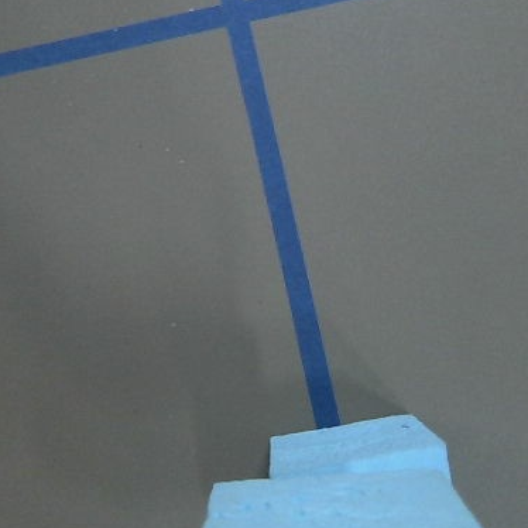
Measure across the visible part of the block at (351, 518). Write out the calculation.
Actual size ≈ 5.9 cm
Edges: (208, 518), (473, 518)
Apparent size = 473 − 208 = 265 px
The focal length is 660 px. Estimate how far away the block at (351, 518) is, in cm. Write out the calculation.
Depth = focal length × actual size ÷ apparent size = 660 × 5.9 ÷ 265 = 14.7 cm
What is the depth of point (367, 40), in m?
0.28
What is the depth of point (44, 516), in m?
0.26
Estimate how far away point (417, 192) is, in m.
0.28
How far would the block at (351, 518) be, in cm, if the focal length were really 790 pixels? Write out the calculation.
Depth = focal length × actual size ÷ apparent size = 790 × 5.9 ÷ 265 = 17.6 cm
